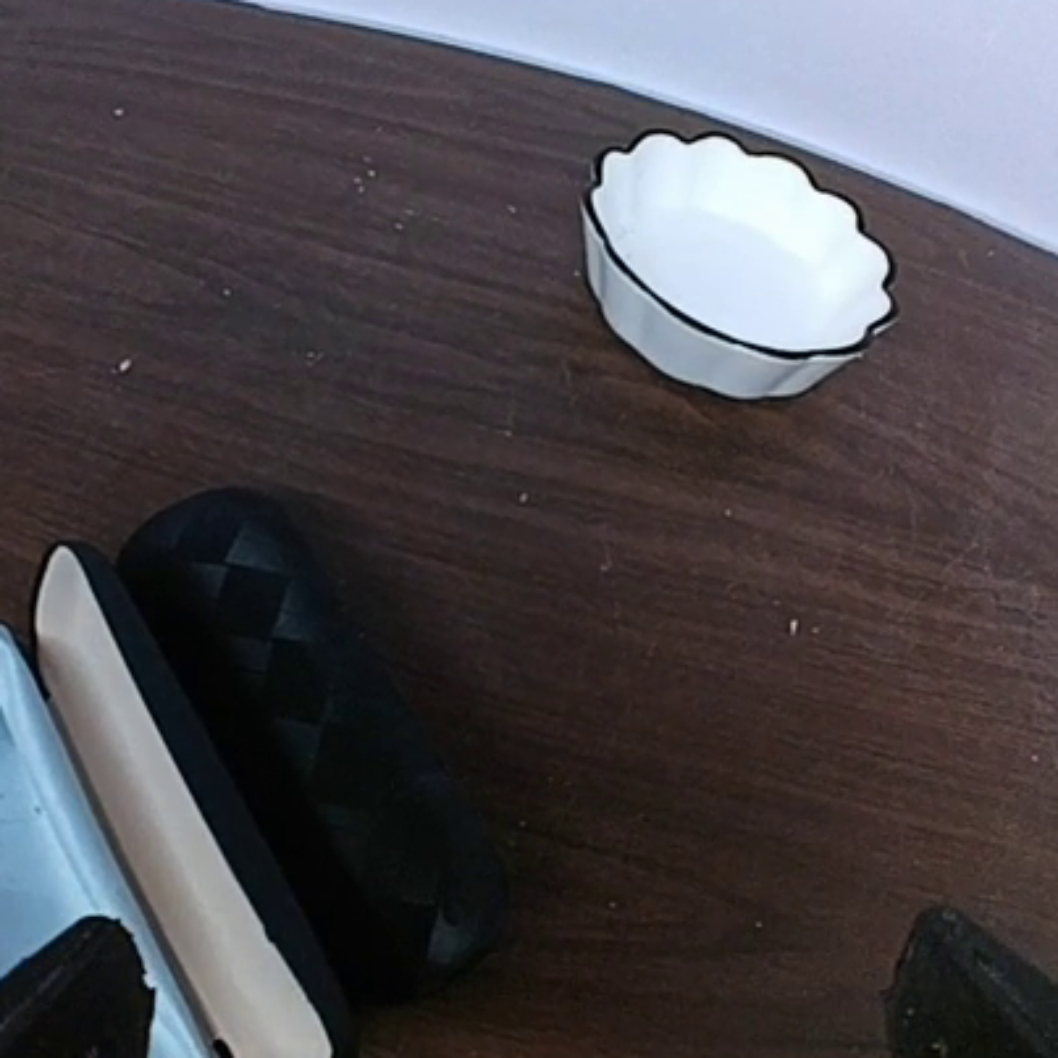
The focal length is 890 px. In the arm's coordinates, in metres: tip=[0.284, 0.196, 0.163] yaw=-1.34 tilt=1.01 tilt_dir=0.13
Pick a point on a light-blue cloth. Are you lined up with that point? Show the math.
Light-blue cloth: pixel (3, 841)
Spot straight below the gripper: (436, 1007)
Offset right in the picture ≈ -0.123 m
Offset up in the picture ≈ 0.033 m
Picture right, in the arm's axes = (cos(yaw), sin(yaw)) = (cos(-1.34), sin(-1.34)) = (0.229, -0.973)
Picture up, in the arm's axes = (-sin(yaw), cos(yaw)) = (0.973, 0.229)
Move = offset right × picture right + offset up × picture up = -0.123 × (0.229, -0.973) + 0.033 × (0.973, 0.229) = (0.004, 0.127) m
New position = tip + move = (0.284, 0.196) + (0.004, 0.127) = (0.288, 0.323) m
Distance to move = √(0.004² + 0.127²) = 0.127 m
Lined up (within 0.02 m)? 0.127 ≥ 0.02, so no
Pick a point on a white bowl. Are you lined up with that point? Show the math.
White bowl: pixel (733, 271)
Spot straight below the gripper: (436, 1007)
Offset right in the picture ≈ 0.126 m
Offset up in the picture ≈ 0.296 m
Picture right, in the arm's axes = (cos(yaw), sin(yaw)) = (cos(-1.34), sin(-1.34)) = (0.229, -0.973)
Picture up, in the arm's axes = (-sin(yaw), cos(yaw)) = (0.973, 0.229)
Move = offset right × picture right + offset up × picture up = 0.126 × (0.229, -0.973) + 0.296 × (0.973, 0.229) = (0.317, -0.055) m
New position = tip + move = (0.284, 0.196) + (0.317, -0.055) = (0.601, 0.141) m
Distance to move = √(0.317² + (-0.055)²) = 0.322 m
Lined up (within 0.02 m)? 0.322 ≥ 0.02, so no
